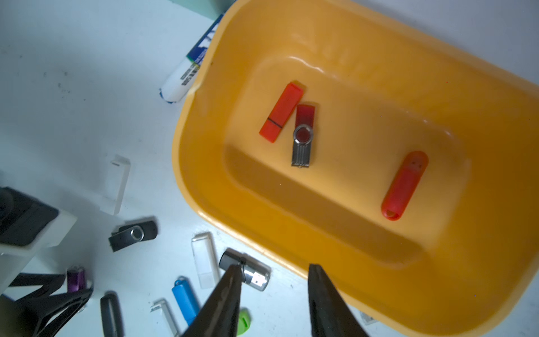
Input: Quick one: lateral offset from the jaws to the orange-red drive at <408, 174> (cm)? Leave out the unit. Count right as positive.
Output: +12.4
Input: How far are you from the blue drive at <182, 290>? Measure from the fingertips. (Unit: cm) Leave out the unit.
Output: 15.9
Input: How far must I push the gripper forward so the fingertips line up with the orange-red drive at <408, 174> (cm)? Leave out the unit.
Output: 8.8
